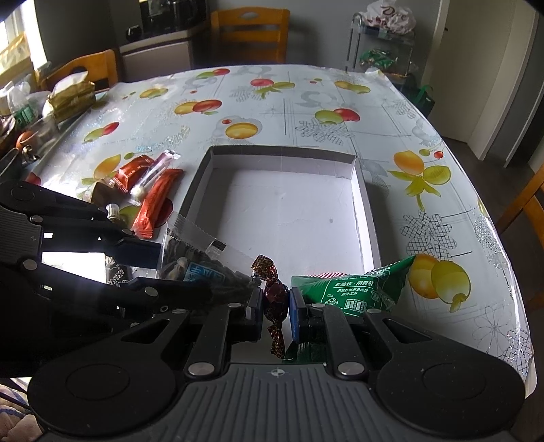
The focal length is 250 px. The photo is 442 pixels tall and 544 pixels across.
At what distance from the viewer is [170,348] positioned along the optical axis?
0.064 meters

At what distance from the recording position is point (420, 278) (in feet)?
0.805

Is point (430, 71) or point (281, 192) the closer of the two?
point (281, 192)

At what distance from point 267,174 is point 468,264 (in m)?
0.286

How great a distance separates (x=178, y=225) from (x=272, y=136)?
11.21 inches

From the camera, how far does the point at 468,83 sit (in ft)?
4.377

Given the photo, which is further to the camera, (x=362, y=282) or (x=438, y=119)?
(x=438, y=119)

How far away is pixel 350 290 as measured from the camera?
0.150 m

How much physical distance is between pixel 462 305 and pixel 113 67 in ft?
3.357

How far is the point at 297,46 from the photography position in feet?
3.968

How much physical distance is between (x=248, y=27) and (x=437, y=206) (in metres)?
1.417

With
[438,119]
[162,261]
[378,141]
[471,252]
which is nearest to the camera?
[162,261]

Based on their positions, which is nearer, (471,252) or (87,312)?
(87,312)

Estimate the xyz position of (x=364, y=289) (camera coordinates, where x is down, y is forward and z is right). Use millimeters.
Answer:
(34, 146, 53)

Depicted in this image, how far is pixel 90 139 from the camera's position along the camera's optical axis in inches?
16.52

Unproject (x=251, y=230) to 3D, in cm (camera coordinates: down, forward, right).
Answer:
(-0.3, 27.9, -2.8)

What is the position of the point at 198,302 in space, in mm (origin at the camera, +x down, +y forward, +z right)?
(41, 140, -47)

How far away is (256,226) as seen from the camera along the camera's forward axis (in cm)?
28.1

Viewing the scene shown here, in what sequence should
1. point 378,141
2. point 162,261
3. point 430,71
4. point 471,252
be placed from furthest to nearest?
1. point 430,71
2. point 378,141
3. point 471,252
4. point 162,261

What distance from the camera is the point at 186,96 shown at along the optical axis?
50.4cm

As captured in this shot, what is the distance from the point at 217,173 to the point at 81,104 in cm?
58.8

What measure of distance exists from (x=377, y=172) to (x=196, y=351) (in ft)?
1.145

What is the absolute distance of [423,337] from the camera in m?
0.065
